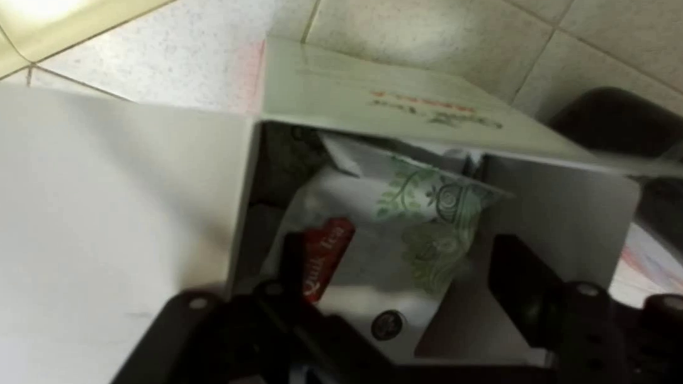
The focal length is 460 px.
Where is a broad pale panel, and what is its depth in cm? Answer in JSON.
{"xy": [65, 245], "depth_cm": 11.4}
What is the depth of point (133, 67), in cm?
21.1
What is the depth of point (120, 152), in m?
0.11
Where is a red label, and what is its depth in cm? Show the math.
Position in the image: (330, 254)
Opposite edges: (305, 248), (337, 264)
Size in the image = sqrt((337 - 305)**2 + (264 - 248)**2) = 36 px
True size ~ 1.3 cm
Distance from the camera = focal length * true size / size in the image = 460 * 1.3 / 36 = 16.6 cm
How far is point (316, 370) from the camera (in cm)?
8.9
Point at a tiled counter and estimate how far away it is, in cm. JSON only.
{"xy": [442, 24], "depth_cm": 21.6}
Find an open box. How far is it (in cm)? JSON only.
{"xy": [568, 214], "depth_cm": 13.8}
